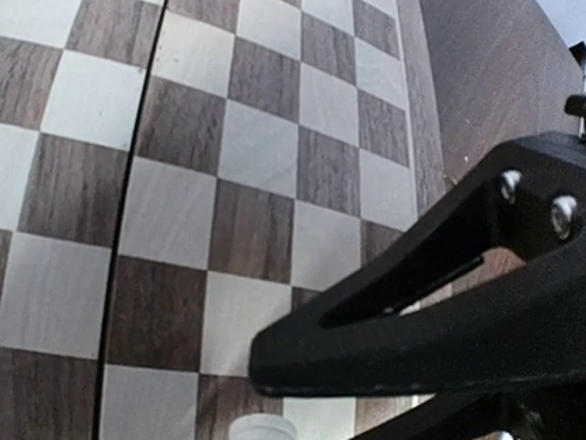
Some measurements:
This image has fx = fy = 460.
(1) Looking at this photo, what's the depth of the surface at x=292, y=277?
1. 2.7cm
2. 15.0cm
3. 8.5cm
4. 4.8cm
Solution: 2
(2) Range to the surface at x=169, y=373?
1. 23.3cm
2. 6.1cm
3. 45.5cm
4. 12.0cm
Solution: 4
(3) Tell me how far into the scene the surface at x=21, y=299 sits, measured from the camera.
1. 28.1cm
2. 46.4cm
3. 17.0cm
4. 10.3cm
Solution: 4
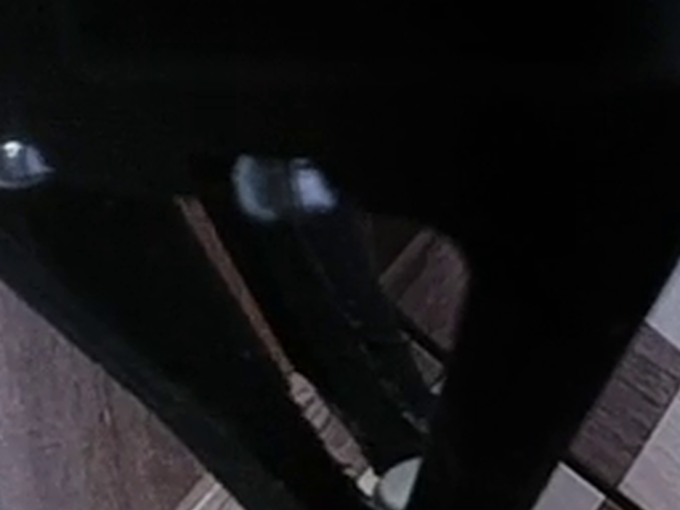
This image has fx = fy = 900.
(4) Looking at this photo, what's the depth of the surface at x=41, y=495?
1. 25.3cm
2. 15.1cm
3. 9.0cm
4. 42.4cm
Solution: 2
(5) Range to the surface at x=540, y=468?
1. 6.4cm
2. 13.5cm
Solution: 1
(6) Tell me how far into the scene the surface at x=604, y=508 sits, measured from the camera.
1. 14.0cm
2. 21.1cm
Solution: 1
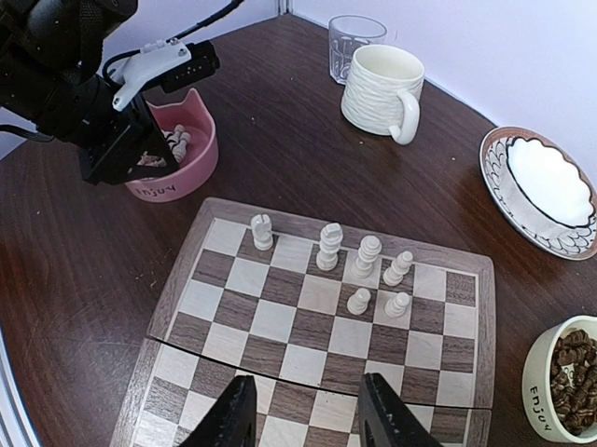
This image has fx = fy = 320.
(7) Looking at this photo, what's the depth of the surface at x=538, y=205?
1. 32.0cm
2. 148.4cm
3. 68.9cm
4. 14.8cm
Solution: 1
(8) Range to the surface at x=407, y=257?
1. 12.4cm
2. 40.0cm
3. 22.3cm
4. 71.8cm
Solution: 3
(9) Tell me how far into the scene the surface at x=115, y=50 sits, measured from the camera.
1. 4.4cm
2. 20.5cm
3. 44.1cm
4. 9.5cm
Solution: 3
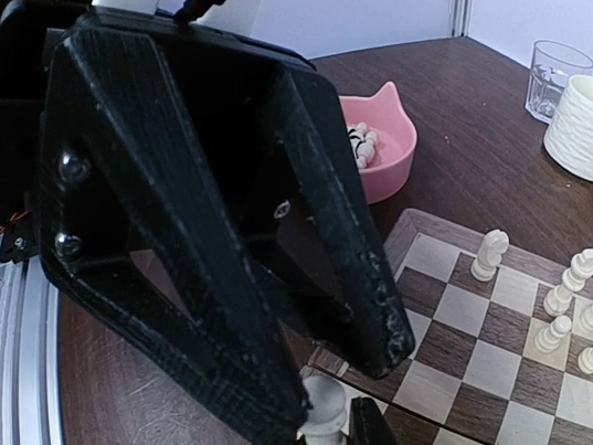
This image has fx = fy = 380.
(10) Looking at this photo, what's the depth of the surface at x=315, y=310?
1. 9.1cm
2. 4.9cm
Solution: 1
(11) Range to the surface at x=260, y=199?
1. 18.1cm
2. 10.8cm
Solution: 2
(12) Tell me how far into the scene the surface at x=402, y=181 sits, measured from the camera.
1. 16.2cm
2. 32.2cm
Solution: 2
